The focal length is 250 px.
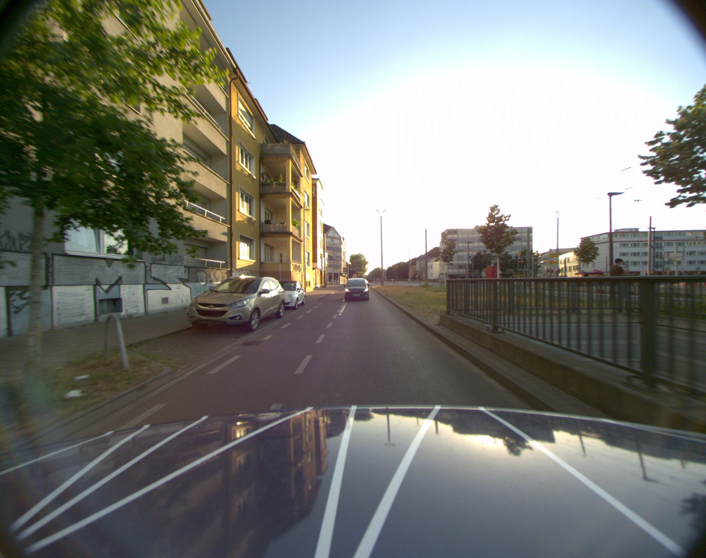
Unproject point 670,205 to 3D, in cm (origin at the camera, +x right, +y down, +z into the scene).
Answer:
(861, -207, 674)

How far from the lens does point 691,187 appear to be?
6.44 meters

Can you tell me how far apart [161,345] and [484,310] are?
24.9ft

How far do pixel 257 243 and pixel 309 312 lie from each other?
10249mm

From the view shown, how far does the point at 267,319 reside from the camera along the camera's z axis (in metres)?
8.67

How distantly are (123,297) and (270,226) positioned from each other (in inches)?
536

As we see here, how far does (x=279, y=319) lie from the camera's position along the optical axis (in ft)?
32.7

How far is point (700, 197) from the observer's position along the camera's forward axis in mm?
6421

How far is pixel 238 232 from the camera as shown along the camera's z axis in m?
17.1

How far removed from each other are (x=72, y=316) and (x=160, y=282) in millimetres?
3268

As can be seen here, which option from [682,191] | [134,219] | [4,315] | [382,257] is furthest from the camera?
[382,257]

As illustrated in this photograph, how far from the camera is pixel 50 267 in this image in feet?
21.7

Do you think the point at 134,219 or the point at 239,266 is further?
the point at 239,266

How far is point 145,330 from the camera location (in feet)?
24.5

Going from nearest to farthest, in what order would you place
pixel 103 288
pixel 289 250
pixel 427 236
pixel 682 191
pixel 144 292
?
pixel 682 191
pixel 103 288
pixel 144 292
pixel 289 250
pixel 427 236

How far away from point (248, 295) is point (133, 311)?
13.5ft

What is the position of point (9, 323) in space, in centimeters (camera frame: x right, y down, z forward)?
(-821, 98, 590)

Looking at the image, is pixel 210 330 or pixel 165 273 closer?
pixel 210 330

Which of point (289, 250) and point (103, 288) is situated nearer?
point (103, 288)

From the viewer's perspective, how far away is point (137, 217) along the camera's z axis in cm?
362

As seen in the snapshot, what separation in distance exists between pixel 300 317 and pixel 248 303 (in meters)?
4.09

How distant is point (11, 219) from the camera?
257 centimetres

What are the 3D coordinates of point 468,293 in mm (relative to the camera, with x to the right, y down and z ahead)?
(2621, 265, 5676)
